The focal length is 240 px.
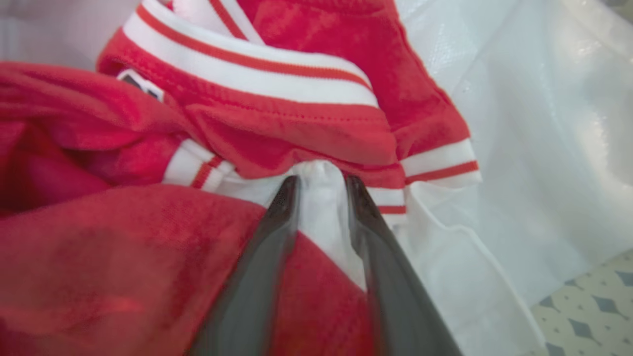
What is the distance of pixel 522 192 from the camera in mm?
97

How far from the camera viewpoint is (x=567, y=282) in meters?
0.089

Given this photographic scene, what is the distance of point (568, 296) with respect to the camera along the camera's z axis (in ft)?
0.282

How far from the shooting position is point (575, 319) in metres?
0.080

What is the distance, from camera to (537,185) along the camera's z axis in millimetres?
95

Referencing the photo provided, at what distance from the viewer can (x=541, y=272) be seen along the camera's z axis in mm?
94

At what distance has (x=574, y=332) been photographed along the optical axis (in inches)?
3.07

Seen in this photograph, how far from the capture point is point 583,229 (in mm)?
87
